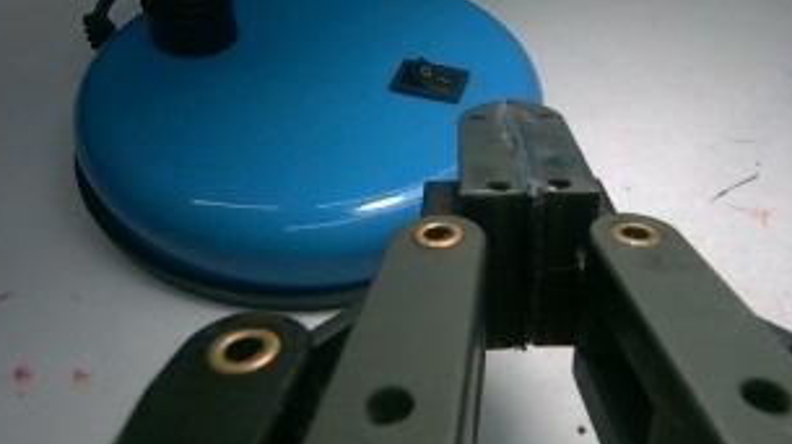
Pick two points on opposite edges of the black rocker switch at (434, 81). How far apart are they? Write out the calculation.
Physical size: about 2.0 cm
Edge pixels: (398, 72), (463, 89)
Size in the image = sqrt((463 - 398)^2 + (89 - 72)^2) = 67 px
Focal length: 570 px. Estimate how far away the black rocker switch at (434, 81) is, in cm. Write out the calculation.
Distance from the camera = focal length * physical size / size in the image = 570 * 2.0 / 67 = 17.0 cm
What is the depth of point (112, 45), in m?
0.167
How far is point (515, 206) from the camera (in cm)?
8.1
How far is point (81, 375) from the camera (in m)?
0.125
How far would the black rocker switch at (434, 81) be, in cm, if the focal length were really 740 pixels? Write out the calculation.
Distance from the camera = focal length * physical size / size in the image = 740 * 2.0 / 67 = 22.1 cm
